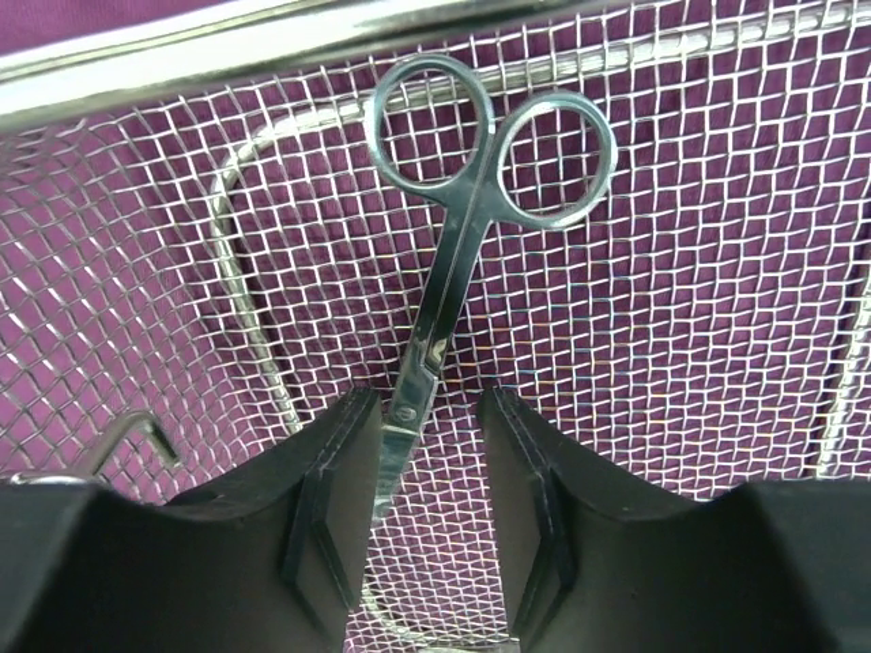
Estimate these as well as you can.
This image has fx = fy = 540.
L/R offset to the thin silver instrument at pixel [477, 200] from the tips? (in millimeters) Roughly 13 millimeters to the right.
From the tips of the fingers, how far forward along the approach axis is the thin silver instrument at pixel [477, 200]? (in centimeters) 1.5 centimeters forward.
